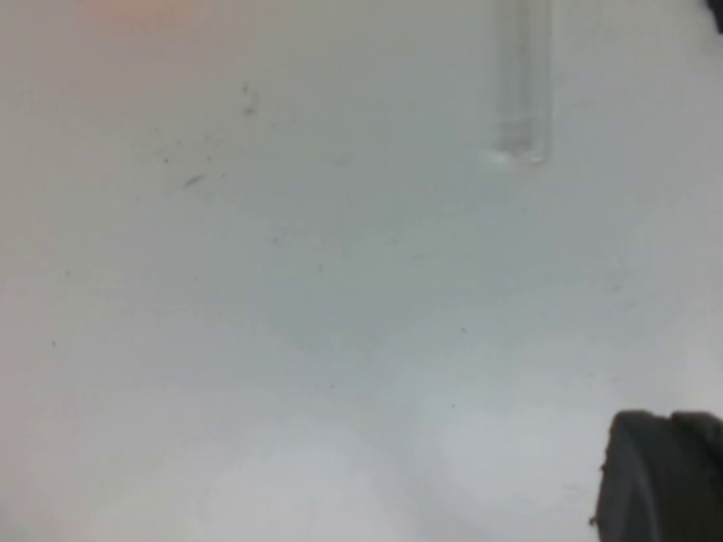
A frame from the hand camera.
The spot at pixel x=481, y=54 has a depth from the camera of 25.7cm.
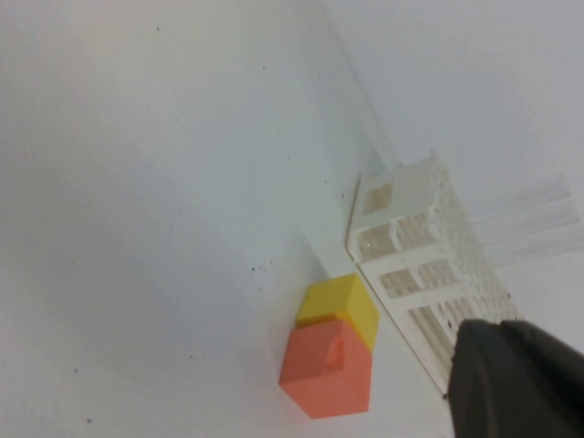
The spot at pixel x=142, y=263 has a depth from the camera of 23.4cm.
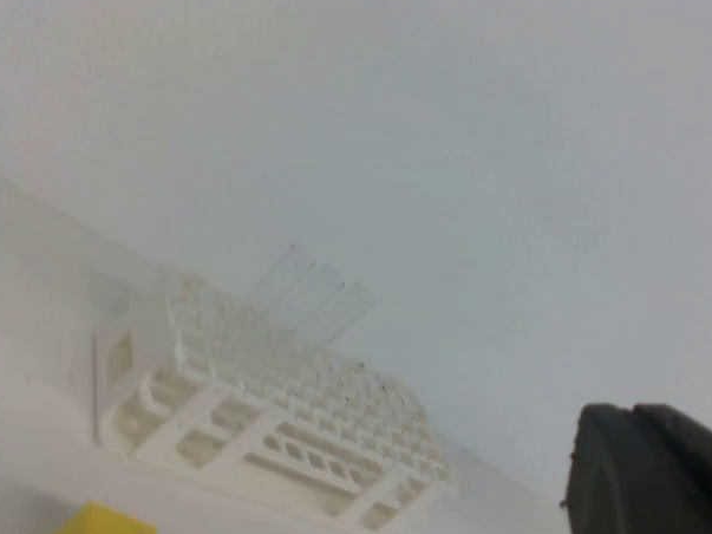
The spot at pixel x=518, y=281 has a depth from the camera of 71.5cm.
